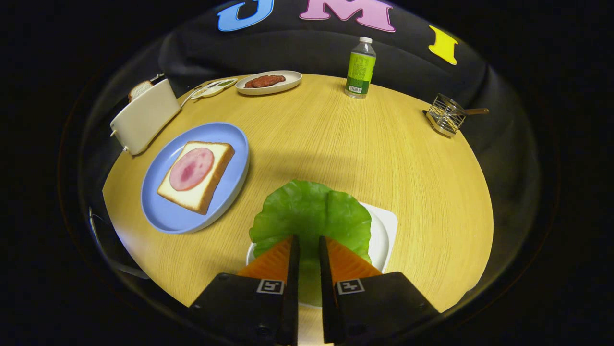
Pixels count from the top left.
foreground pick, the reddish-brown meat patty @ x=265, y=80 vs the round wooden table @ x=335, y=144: the round wooden table
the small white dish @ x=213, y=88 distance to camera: 403 mm
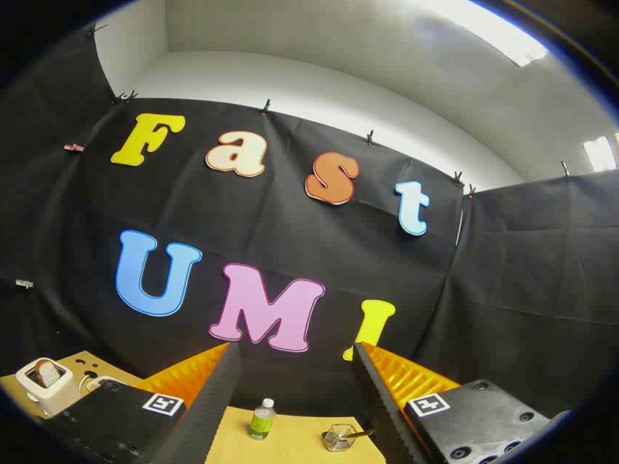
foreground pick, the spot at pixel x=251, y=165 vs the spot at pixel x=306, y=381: the spot at pixel x=306, y=381
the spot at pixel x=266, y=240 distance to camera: 788 mm
